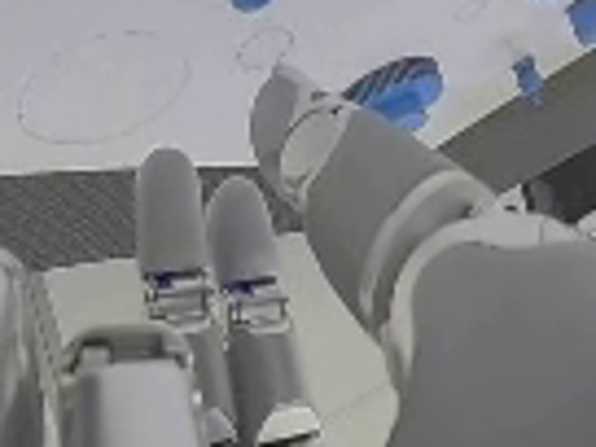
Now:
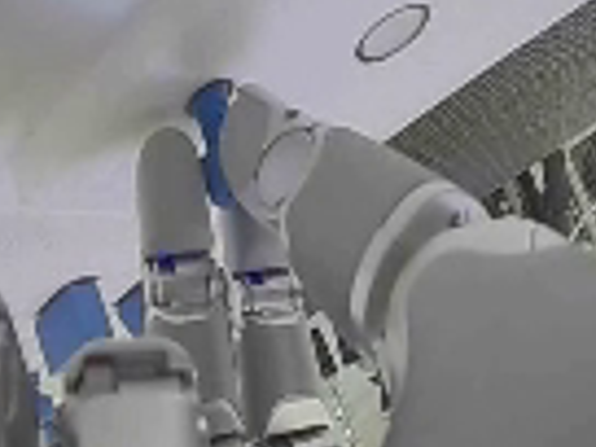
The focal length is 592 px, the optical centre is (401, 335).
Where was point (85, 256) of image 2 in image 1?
out of view
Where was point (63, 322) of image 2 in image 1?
[592, 7]
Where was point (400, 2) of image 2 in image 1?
out of view
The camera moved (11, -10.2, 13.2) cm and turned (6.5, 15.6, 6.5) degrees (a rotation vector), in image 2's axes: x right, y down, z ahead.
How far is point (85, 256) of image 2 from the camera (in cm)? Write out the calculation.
Same point in image 1: out of view, so can't triangulate
Estimated depth ≈ 16.1 cm
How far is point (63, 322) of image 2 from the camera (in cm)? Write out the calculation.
Same point in image 1: (592, 7)
Lens distortion: too large to triangulate
Estimated depth ≈ 16.7 cm
